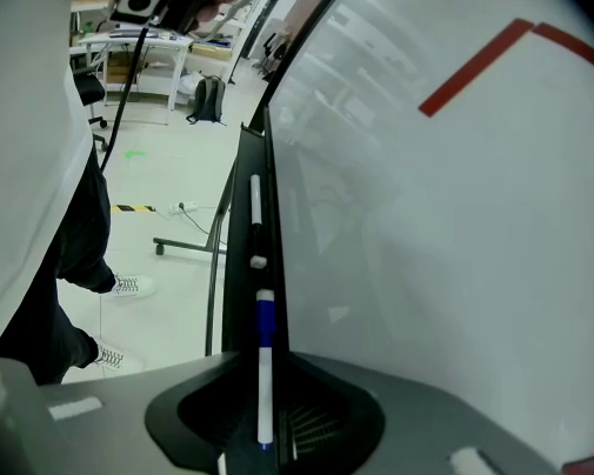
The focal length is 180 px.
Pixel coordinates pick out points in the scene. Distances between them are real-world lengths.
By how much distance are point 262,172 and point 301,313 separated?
17.1 cm

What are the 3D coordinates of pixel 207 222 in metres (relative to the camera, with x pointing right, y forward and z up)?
(-0.602, 1.115, 0.112)

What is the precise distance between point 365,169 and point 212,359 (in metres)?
0.136

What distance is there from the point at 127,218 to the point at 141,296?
52.2 centimetres

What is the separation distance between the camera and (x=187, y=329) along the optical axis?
75.6cm

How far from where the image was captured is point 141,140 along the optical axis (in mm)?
1113

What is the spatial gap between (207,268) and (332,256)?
41.47 inches

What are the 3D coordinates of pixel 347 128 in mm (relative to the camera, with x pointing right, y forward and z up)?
(41, 130, 85)

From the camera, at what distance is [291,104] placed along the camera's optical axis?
0.734ft

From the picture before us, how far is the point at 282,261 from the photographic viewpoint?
15.0cm

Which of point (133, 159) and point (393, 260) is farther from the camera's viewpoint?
point (133, 159)

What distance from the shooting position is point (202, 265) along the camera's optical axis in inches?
38.26

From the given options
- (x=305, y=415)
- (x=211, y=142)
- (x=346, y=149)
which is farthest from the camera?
(x=211, y=142)

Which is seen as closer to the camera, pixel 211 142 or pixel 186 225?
pixel 186 225

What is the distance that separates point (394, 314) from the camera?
0.065 metres

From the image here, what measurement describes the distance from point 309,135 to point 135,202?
4.232 feet

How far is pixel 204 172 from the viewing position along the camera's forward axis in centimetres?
129.5

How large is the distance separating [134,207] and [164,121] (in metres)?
1.097

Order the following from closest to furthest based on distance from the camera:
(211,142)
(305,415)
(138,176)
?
(305,415), (138,176), (211,142)

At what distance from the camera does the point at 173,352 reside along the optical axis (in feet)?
2.167

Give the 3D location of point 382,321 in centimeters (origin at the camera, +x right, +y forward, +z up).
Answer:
(3.7, 6.8, -3.4)

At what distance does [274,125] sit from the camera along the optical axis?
263 mm

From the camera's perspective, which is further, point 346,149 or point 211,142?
point 211,142
